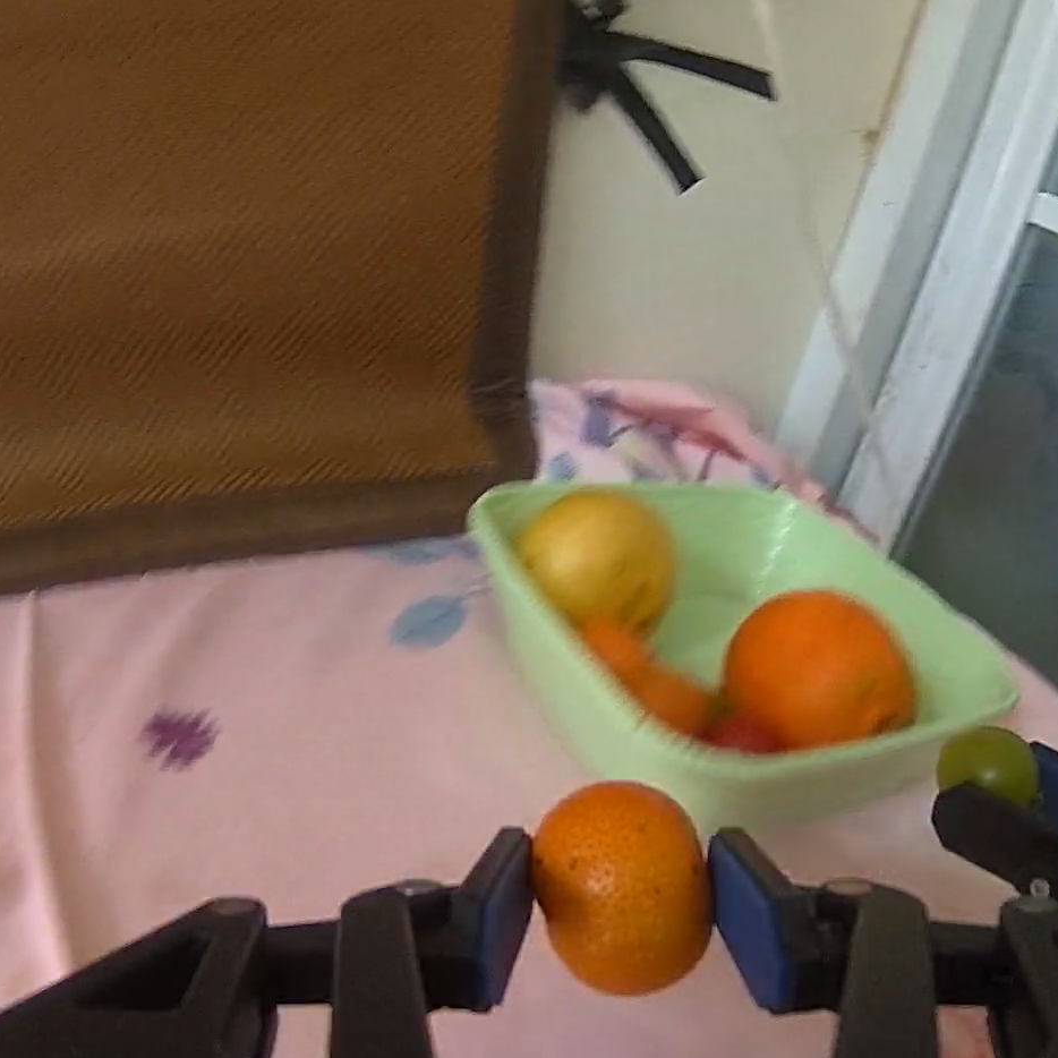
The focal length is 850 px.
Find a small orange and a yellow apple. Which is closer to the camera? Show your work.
Small orange: at (622, 887), depth ≈ 13.3 cm
Yellow apple: at (600, 559), depth ≈ 29.7 cm
Compare the depths: 13.3 < 29.7
Closer to the camera: small orange
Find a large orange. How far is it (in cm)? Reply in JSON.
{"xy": [818, 668], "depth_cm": 26.0}
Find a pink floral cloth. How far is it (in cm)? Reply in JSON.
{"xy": [216, 690], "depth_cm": 26.6}
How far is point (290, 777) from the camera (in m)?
0.246
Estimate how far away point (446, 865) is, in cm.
23.5
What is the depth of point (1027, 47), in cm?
42.0
